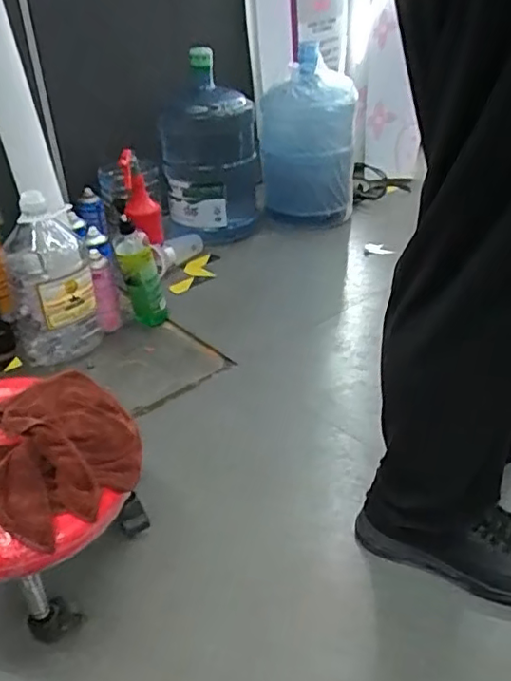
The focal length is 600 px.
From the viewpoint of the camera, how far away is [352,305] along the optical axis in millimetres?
1408

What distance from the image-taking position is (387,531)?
0.796 m

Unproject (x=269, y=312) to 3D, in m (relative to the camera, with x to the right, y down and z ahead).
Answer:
(0.034, -0.067, 1.468)

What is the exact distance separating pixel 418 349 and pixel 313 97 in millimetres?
1213

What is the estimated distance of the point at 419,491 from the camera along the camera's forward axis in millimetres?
749

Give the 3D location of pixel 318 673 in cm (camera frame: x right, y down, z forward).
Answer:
(7.3, 38.3, 69.1)

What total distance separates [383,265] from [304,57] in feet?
1.995

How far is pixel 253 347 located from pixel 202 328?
0.147 meters

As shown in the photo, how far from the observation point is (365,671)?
2.264 feet

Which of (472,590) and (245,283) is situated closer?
(472,590)

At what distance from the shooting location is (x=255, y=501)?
943 millimetres

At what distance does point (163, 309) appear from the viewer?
4.521ft

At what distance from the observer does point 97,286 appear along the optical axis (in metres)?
1.297

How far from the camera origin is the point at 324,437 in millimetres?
1032

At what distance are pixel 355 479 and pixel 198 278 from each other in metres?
0.776

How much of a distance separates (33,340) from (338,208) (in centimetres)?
93.2

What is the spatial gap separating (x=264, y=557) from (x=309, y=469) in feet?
0.583

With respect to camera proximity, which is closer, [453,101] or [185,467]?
[453,101]

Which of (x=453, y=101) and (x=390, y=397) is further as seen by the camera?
(x=390, y=397)

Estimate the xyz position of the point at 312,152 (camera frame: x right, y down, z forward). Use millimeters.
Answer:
(160, -523, 1681)

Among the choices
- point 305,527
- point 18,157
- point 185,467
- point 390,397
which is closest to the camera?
point 390,397

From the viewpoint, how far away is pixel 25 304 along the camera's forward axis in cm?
129.0

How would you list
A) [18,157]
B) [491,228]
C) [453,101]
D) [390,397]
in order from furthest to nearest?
[18,157] > [390,397] > [453,101] > [491,228]
